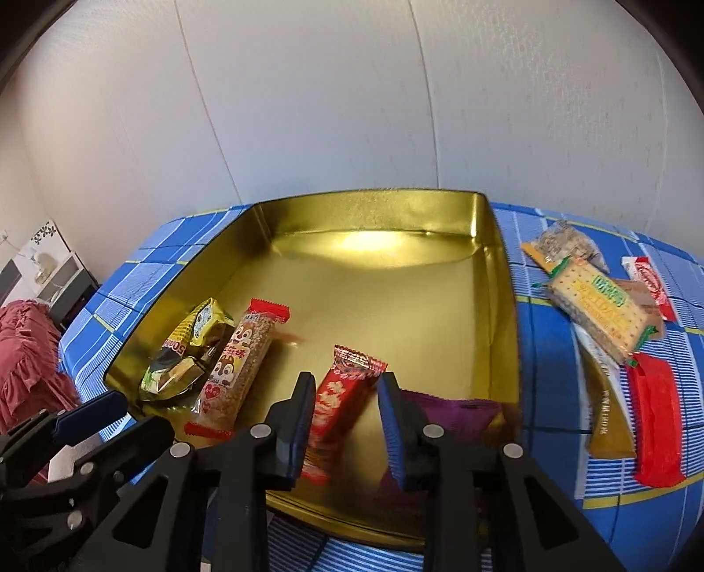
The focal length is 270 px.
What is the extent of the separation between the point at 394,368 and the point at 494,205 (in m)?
0.27

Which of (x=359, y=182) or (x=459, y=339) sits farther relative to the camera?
(x=359, y=182)

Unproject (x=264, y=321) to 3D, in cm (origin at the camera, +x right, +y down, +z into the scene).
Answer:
(-6.1, 1.2, 19.9)

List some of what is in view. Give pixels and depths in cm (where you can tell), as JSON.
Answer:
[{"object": "red snack bar", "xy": [343, 396], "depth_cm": 14.4}, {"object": "squirrel-print bar", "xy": [238, 365], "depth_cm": 17.0}, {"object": "cracker pack", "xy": [599, 307]}, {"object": "seed bag", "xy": [568, 241], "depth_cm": 18.3}, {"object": "long red packet", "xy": [656, 423]}, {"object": "gold tin", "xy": [374, 197], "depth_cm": 27.0}]

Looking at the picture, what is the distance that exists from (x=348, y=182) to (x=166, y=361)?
36.7 cm

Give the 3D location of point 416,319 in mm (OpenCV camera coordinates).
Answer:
(53, 10, 200)

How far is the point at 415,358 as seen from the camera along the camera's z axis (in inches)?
6.92

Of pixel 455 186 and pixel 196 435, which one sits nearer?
pixel 196 435

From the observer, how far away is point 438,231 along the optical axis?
0.27 m

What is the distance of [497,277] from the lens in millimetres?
171

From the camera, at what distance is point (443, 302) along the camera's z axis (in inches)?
8.07

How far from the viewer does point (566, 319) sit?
0.16 m

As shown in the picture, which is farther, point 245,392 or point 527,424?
point 245,392

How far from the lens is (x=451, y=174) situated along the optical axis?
13.34 inches

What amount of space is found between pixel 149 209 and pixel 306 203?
2.188 ft

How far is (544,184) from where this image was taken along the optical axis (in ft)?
0.93

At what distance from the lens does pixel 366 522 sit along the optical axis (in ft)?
0.35

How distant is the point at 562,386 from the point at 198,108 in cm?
65.5
